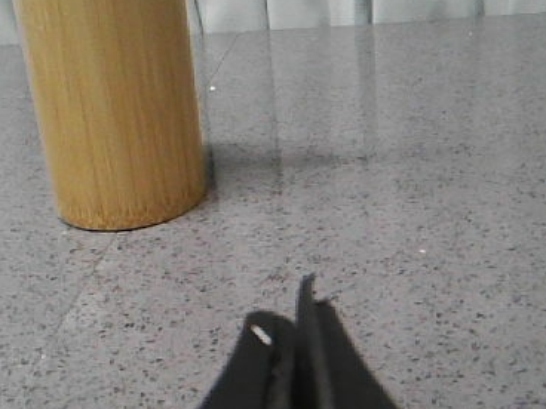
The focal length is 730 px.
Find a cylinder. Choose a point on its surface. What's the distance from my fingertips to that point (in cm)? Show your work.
Where the fingertips would meet: at (297, 363), depth ≈ 11.7 cm
Cylinder: at (112, 89), depth ≈ 33.9 cm
Forward = object depth − fingertip depth = 33.9 − 11.7 = 22.2 cm
Right of the fingertips ≈ -8.0 cm
Down from the fingertips ≈ -6.6 cm
Straight-line distance = √(forward² + right² + down²) = √(22.2² + (-8.0)² + (-6.6)²) = 24.5 cm
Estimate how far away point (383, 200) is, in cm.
37.6
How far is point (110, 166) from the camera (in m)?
0.353
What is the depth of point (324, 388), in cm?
8.7
